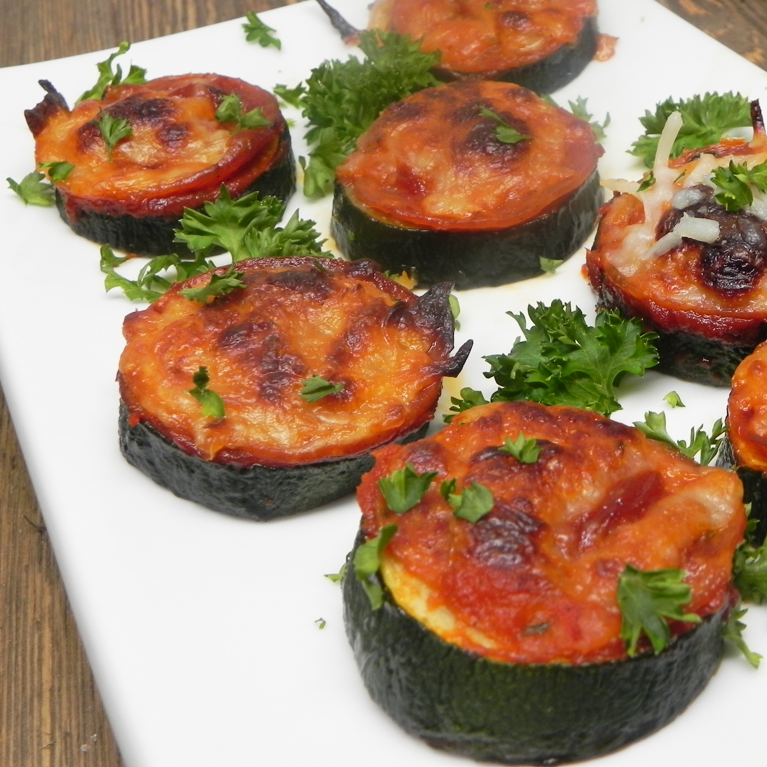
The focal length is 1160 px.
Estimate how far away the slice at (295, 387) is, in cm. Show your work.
Opposite edges: (117, 367), (464, 365)
Actual size ≈ 6.1 cm
Size in the image = sqrt((464 - 117)^2 + (367 - 365)^2) = 347 px
Depth = focal length * actual size / size in the image = 1160 * 6.1 / 347 = 20.4 cm
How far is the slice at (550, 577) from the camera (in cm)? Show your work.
Opposite edges: (343, 593), (738, 593)
Actual size ≈ 5.7 cm
Size in the image = 738 - 343 = 395 px
Depth = focal length * actual size / size in the image = 1160 * 5.7 / 395 = 16.7 cm
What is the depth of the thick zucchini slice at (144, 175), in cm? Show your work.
Opposite edges: (34, 160), (295, 162)
Actual size ≈ 6.0 cm
Size in the image = sqrt((295 - 34)^2 + (162 - 160)^2) = 261 px
Depth = focal length * actual size / size in the image = 1160 * 6.0 / 261 = 26.7 cm
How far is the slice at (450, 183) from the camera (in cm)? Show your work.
Opposite edges: (334, 190), (602, 190)
Actual size ≈ 5.9 cm
Size in the image = 602 - 334 = 268 px
Depth = focal length * actual size / size in the image = 1160 * 5.9 / 268 = 25.5 cm
